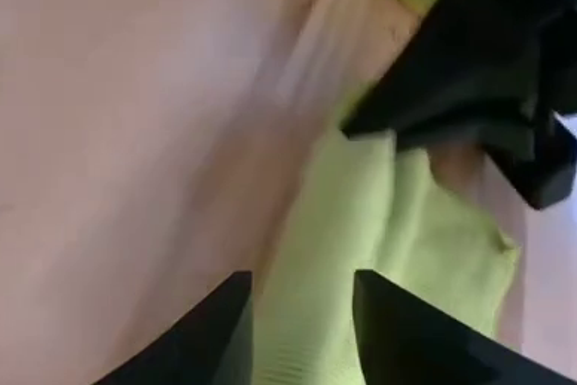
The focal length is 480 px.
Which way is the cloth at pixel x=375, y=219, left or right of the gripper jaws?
Right.
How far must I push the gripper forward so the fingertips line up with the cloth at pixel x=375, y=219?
9.3 centimetres.
